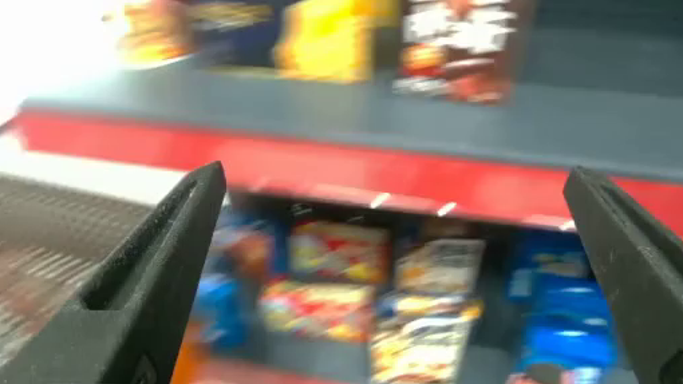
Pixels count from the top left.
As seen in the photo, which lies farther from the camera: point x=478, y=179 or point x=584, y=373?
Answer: Point x=584, y=373
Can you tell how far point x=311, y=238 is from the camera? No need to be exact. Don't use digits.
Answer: Sixty-four centimetres
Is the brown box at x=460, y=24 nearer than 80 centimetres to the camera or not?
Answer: Yes
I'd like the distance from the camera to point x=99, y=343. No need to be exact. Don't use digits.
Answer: Seven centimetres
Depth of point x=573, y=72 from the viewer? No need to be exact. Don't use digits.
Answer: Forty-two centimetres
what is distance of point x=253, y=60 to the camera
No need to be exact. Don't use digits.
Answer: Forty centimetres
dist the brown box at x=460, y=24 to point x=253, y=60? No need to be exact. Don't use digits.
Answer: Eighteen centimetres
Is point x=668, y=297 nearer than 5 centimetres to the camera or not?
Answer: No
